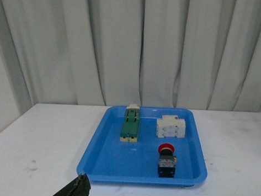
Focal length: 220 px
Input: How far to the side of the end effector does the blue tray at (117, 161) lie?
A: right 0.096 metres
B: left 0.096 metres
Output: B
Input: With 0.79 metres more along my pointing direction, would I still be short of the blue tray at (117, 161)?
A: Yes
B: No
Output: B
